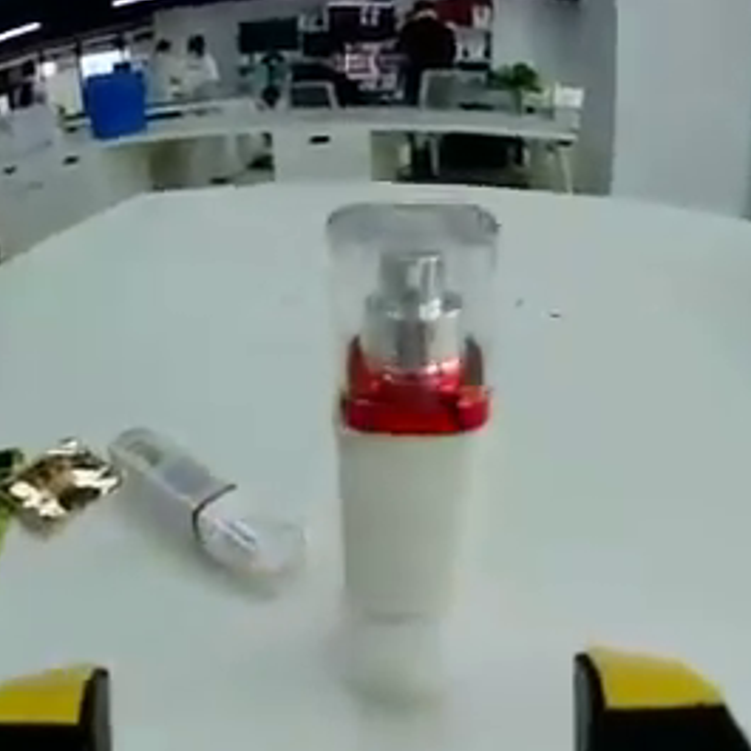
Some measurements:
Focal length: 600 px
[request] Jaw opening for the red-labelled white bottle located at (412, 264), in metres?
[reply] Maybe 0.035 metres.
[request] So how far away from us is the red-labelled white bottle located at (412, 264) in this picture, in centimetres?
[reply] It's 13.0 centimetres away.
